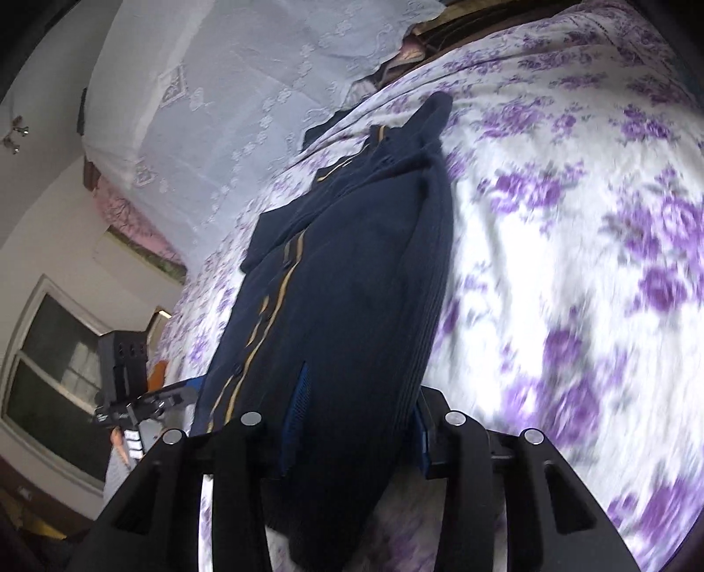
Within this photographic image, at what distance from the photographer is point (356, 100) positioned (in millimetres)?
587

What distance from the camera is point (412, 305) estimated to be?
12.4 cm

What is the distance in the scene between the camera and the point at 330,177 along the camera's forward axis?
1.188 feet

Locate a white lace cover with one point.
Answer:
[247, 88]

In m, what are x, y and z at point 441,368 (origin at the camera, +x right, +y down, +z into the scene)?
(0.036, 0.029, 0.107)

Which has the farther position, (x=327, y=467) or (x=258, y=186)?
(x=258, y=186)

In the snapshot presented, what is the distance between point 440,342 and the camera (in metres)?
0.115

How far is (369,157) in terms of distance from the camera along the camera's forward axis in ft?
0.916

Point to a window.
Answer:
(49,370)

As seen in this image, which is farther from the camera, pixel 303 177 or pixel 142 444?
pixel 303 177

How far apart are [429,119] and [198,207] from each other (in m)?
1.069

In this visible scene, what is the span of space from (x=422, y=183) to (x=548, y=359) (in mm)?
143

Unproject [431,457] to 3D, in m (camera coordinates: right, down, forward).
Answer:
(0.022, 0.045, 0.067)

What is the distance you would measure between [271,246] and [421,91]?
317mm

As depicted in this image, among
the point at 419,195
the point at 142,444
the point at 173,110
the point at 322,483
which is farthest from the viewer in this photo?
the point at 173,110

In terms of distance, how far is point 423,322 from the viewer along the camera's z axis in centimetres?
11.7

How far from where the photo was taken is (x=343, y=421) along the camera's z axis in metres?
0.112

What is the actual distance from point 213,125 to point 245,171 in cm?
21.8

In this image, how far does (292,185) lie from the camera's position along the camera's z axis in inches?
22.58
